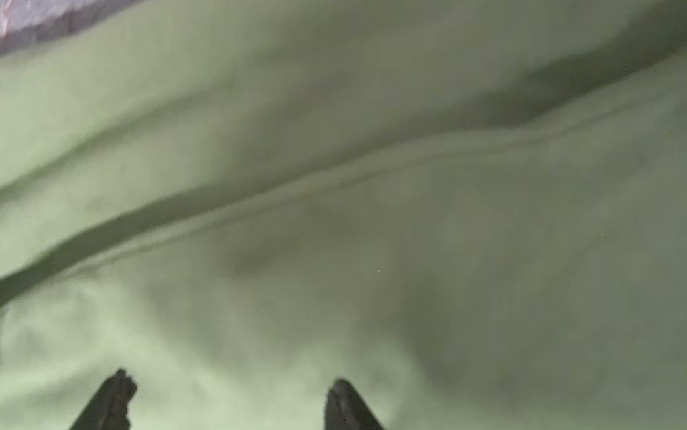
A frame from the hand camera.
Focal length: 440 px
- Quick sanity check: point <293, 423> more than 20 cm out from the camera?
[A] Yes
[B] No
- B
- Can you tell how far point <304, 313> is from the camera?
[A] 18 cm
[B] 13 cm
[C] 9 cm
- B
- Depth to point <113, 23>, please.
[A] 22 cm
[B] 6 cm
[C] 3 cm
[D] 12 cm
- D
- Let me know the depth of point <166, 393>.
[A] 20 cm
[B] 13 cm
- B
